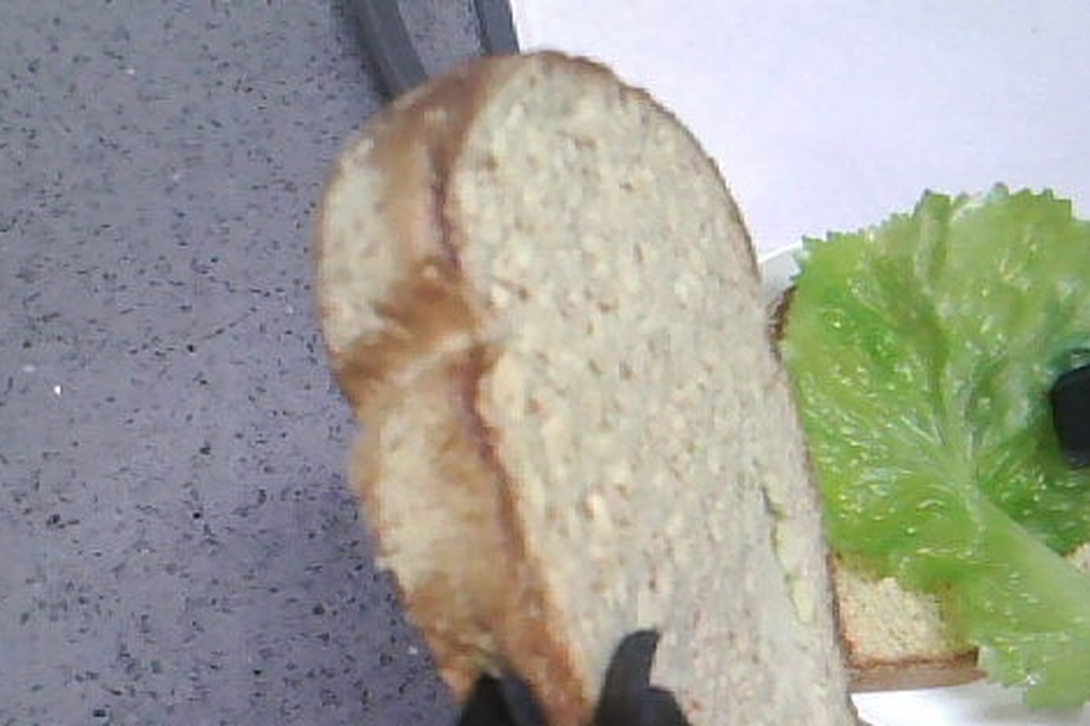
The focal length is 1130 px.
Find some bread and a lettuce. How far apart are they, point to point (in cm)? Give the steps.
Bread: at (578, 465), depth ≈ 12.5 cm
Lettuce: at (935, 323), depth ≈ 32.8 cm
Difference across the image ≈ 11.2 cm
Depth difference = 32.8 − 12.5 = 20.3 cm
Distance = √(difference across the image² + depth difference²) = √(11.2² + 20.3²) = 23.2 cm
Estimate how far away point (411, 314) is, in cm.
11.6
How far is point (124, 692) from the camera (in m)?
0.270
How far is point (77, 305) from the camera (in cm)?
31.7
